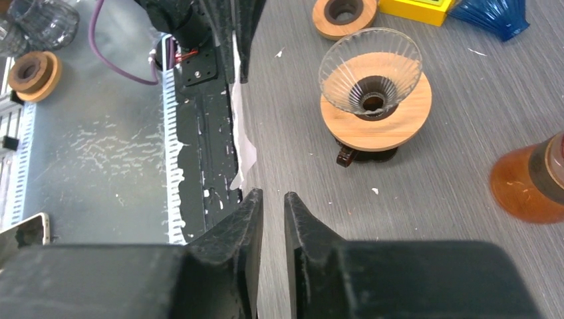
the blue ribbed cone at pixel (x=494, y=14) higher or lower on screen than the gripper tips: Higher
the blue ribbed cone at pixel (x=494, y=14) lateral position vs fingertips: Right: 28.4 centimeters
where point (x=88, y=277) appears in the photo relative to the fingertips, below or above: Below
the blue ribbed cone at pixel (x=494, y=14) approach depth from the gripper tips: 30.1 centimeters
